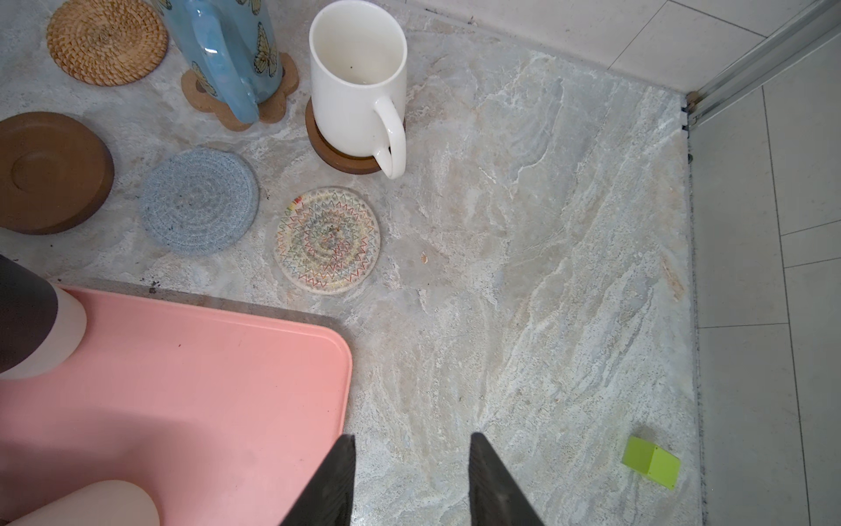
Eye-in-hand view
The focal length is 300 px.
alignment offset from the gripper axis to the paw coaster at pixel [200, 97] ... Left by 210 millimetres / up by 110 millimetres.
side shift to align with the dark wooden coaster at pixel [336, 157] ... Left by 70 millimetres.
side offset from the gripper to the green block ... Right by 244 millimetres.
the dark wooden coaster at pixel [336, 157] vert. offset from the gripper's centerline, wrist cam ... Up by 57 millimetres.
